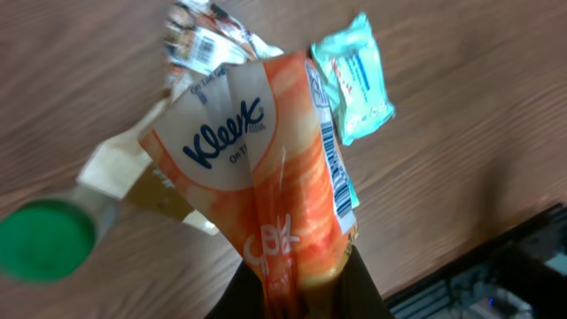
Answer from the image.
Comparing the spot at pixel (491,110) with the spot at pixel (128,120), the object at greater depth is the spot at pixel (491,110).
Comparing the spot at pixel (500,89) with the spot at pixel (97,126), the object at greater depth is the spot at pixel (500,89).
Comparing the spot at pixel (194,193) with the spot at pixel (533,184), the object at greater depth is the spot at pixel (533,184).
